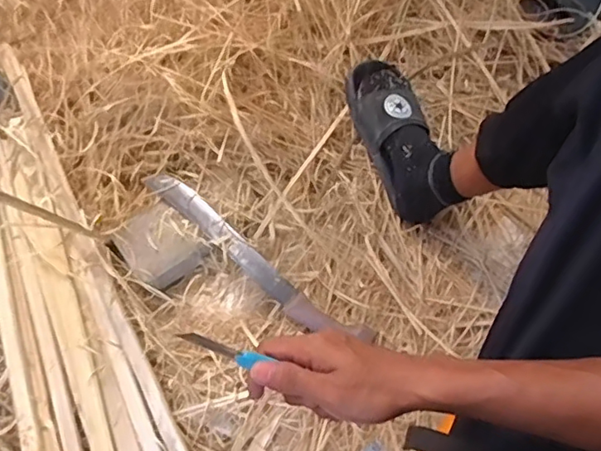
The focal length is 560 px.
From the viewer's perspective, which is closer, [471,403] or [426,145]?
[471,403]

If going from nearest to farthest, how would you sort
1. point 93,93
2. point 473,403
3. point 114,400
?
point 473,403 < point 114,400 < point 93,93

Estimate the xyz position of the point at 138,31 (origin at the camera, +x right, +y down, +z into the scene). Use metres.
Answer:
(-0.242, -0.291, 0.866)

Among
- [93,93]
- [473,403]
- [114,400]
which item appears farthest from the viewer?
[93,93]

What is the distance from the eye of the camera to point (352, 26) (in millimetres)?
896

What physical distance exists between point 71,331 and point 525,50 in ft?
2.745

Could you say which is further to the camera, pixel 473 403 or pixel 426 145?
pixel 426 145

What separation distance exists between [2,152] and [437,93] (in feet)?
2.229

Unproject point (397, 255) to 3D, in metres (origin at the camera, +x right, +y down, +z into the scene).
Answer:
(0.146, 0.045, 0.826)

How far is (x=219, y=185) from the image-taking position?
84.6 cm

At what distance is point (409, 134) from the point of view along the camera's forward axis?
799 millimetres

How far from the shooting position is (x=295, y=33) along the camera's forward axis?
0.845 meters

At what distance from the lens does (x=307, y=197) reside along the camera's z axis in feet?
2.783

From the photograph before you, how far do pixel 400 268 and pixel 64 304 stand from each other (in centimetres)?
48.0

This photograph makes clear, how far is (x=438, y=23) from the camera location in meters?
0.896

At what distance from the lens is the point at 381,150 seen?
82.1cm

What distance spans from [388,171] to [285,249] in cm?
19.4

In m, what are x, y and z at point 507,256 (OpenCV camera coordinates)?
(0.326, 0.049, 0.847)

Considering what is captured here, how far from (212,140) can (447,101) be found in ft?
1.237

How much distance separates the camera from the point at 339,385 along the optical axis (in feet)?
1.280

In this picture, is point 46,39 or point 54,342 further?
point 46,39

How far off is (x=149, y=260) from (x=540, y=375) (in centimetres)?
58.9

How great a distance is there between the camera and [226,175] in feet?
2.786
